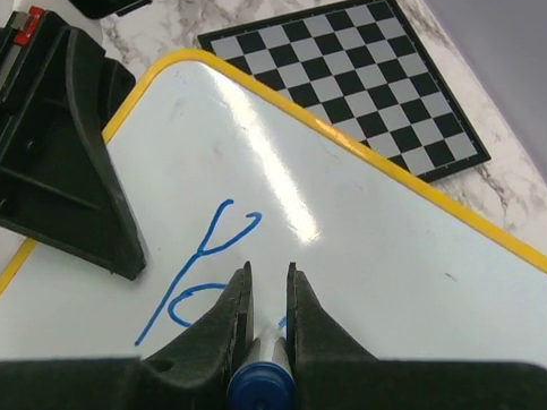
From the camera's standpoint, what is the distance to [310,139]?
21.3 centimetres

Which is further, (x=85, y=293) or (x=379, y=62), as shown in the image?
(x=379, y=62)

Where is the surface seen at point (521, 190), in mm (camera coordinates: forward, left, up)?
(619, -355, 20)

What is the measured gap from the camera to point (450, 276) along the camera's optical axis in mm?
185

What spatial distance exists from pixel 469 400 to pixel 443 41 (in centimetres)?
77.3

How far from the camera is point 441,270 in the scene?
0.19 m

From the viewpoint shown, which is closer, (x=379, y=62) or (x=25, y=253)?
(x=25, y=253)

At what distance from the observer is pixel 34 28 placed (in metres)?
0.21

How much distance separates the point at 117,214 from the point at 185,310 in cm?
5.4

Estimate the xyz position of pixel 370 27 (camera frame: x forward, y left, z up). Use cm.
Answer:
(67.5, -14.8, 26.8)

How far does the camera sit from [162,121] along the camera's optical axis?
0.730 ft

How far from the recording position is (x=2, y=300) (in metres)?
0.22

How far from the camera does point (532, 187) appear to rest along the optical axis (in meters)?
0.62

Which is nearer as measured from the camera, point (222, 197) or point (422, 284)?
point (422, 284)

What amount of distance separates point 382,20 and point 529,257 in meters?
0.58

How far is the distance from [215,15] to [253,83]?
517 millimetres

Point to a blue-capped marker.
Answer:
(261, 399)

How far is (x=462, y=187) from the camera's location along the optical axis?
0.61 m
